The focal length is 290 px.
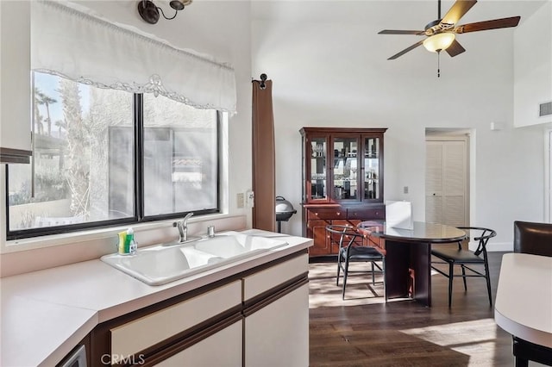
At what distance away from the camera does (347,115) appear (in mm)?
4668

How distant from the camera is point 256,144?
250 cm

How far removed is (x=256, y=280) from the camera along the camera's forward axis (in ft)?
4.79

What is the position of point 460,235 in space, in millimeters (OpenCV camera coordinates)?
(1682, 477, 2684)

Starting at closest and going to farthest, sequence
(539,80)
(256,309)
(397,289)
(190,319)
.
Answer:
(190,319)
(256,309)
(397,289)
(539,80)

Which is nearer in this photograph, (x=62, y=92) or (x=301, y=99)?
(x=62, y=92)

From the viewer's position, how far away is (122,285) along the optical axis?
109cm

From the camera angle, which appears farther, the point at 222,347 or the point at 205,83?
the point at 205,83

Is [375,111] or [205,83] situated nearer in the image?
[205,83]

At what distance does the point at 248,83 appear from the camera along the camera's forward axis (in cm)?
239

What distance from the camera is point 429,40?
2.62 m

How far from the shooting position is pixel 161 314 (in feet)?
3.42

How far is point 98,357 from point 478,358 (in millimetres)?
2382

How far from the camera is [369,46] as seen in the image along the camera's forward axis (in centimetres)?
458

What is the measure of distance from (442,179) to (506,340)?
453cm

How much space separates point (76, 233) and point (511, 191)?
19.7 ft

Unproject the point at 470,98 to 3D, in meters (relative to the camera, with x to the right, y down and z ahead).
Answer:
(3.21, -1.40, 4.85)

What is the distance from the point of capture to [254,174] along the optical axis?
2.52 meters

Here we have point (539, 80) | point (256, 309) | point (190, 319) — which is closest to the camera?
point (190, 319)

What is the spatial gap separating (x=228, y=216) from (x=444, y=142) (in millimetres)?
5726

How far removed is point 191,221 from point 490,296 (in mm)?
2973

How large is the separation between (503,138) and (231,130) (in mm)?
4916

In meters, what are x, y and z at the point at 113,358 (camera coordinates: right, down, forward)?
(-0.51, 0.55, 0.91)
